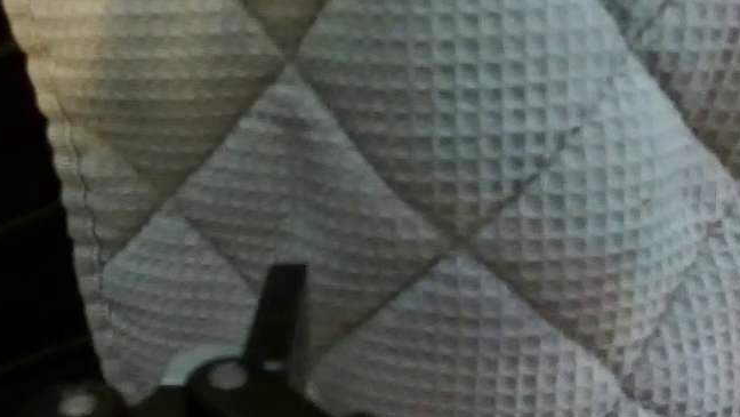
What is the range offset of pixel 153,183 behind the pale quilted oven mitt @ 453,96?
~1.3 inches

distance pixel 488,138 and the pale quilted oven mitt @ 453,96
~0.4 inches

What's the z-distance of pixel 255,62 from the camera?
~6.5 inches

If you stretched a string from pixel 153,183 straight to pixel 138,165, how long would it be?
~0.2 inches

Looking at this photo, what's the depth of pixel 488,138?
~6.1 inches

